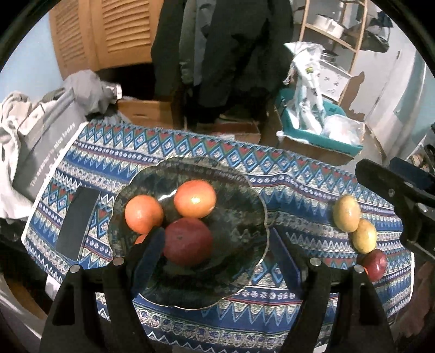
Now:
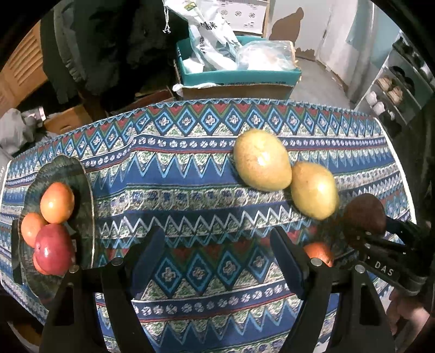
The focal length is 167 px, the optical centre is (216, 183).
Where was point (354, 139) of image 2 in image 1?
[387, 209]
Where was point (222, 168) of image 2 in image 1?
[323, 212]
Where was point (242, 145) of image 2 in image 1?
[345, 203]
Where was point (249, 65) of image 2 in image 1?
[330, 133]
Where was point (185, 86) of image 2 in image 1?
[288, 136]
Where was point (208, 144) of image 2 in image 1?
[318, 194]
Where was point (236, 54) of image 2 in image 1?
[324, 120]
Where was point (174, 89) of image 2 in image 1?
[278, 133]
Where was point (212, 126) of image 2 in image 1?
[320, 182]
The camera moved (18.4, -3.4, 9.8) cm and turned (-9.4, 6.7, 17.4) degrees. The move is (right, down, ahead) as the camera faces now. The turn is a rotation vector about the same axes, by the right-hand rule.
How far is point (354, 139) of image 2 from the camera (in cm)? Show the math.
Same point in image 1: (387, 209)
Lens distortion: too large to triangulate
Depth: about 26.5 cm
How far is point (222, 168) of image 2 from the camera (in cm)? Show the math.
Same point in image 1: (323, 212)
Lens distortion: too large to triangulate
Depth: about 22.3 cm
